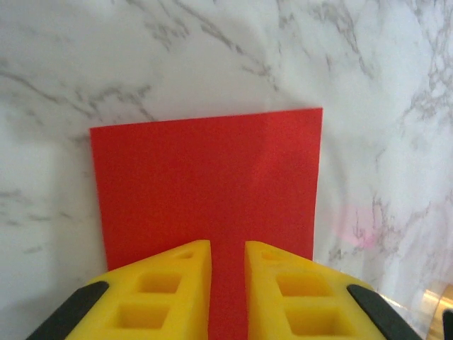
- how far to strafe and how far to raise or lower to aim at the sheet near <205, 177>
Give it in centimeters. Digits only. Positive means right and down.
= -0.7, -2.7
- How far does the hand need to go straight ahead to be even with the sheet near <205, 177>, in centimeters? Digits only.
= 0.7
